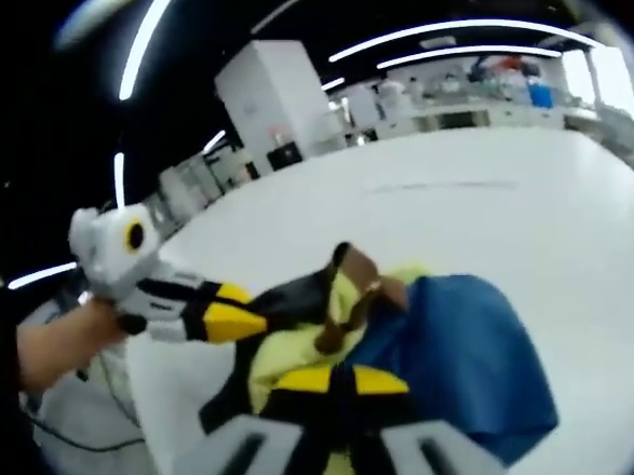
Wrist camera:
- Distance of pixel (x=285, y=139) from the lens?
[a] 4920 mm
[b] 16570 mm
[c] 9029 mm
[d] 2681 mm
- d
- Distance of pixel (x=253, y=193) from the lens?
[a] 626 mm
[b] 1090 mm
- b
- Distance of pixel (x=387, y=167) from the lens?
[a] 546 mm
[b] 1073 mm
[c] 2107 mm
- a
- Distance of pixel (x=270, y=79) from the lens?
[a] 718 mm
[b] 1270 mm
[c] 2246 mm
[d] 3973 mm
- c
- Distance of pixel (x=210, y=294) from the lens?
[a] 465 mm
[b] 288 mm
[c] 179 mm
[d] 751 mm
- c
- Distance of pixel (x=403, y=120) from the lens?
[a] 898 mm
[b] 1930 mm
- b
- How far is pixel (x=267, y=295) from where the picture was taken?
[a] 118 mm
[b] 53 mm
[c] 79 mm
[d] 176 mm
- d
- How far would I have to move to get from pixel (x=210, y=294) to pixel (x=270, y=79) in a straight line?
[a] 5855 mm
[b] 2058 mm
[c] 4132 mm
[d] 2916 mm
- d
